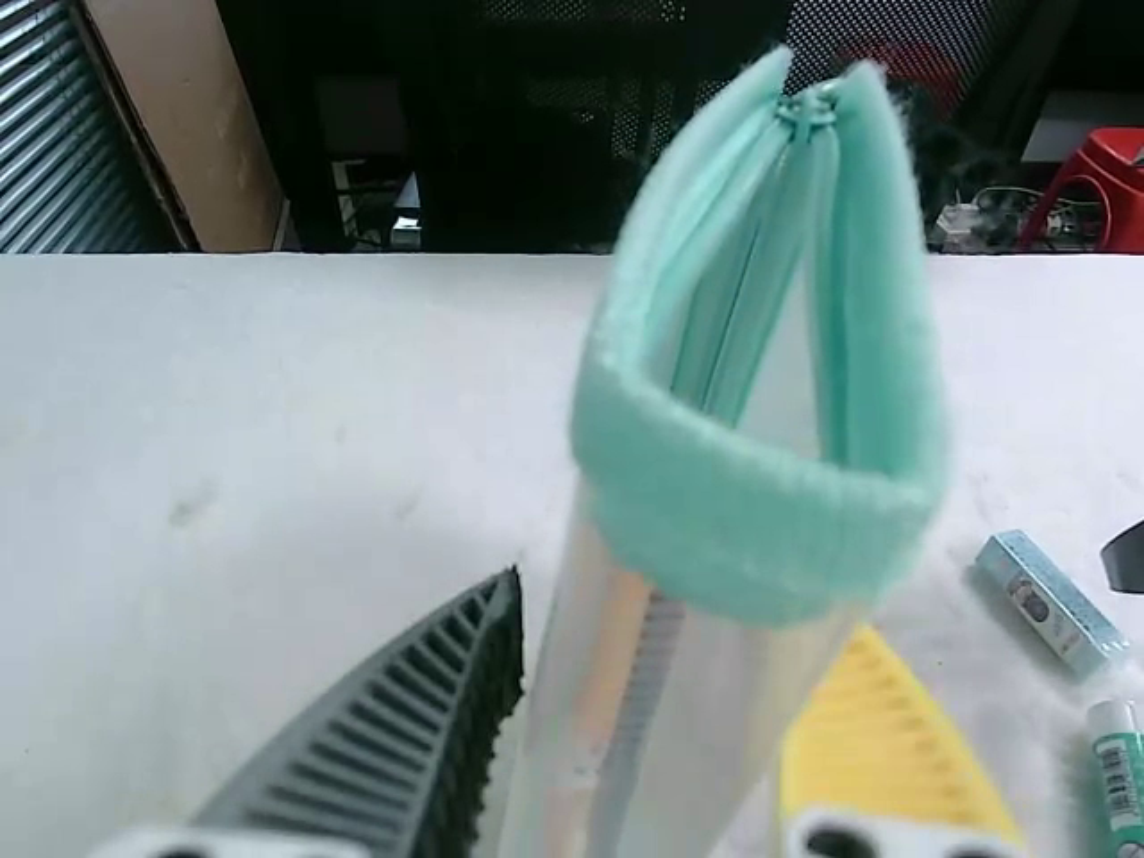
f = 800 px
To pick up the blue box seen at (1053,605), how wide is it across in millimeters? A rough figure will do. -> 21 millimeters.
i need the depth for the blue box seen at (1053,605)
[millimeters] A rough figure will do. -> 293 millimeters.
